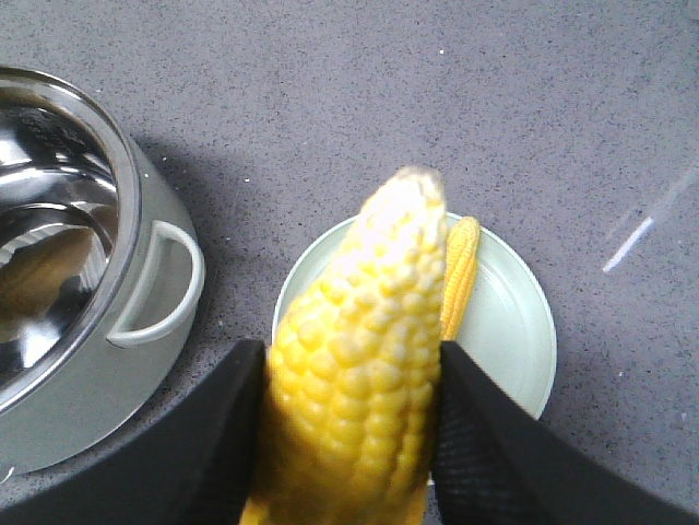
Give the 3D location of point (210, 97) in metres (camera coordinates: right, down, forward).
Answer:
(-0.130, -0.137, 0.502)

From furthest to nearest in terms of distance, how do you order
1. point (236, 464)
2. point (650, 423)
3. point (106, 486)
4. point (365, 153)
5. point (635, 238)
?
1. point (365, 153)
2. point (635, 238)
3. point (650, 423)
4. point (236, 464)
5. point (106, 486)

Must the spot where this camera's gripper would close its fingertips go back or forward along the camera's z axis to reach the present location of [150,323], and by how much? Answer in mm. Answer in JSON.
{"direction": "forward", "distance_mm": 209}

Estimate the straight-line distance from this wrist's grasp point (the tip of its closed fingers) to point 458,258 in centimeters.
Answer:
26.4

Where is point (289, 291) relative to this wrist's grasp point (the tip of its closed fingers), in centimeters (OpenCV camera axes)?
(-4.4, 0.3, 27.6)

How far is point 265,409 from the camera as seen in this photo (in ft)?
0.349

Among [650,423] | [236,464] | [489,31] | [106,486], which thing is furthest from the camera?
[489,31]

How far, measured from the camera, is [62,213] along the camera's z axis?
0.428 m

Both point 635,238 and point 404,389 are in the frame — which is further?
point 635,238

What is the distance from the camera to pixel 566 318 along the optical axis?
0.394 meters

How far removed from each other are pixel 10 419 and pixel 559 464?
0.321 meters

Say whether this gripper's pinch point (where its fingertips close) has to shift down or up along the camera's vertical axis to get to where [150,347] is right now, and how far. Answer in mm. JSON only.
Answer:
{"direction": "down", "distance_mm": 34}

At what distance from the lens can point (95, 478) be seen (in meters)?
0.067

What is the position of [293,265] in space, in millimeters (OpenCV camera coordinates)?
(-45, 15, 420)

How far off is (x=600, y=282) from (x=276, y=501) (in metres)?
0.362

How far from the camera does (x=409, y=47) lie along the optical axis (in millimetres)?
516

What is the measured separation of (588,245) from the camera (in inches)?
16.43

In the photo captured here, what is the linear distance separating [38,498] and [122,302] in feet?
0.843

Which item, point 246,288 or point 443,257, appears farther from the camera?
point 246,288

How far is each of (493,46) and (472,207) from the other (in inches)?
6.95

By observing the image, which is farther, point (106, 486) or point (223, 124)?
point (223, 124)

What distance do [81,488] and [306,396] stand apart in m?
0.043

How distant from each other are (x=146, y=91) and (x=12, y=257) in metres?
0.192

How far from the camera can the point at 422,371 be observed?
0.103m

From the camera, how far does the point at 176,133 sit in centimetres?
48.7

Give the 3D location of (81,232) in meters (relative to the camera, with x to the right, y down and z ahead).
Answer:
(-0.210, -0.011, 0.424)

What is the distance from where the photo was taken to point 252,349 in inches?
4.31
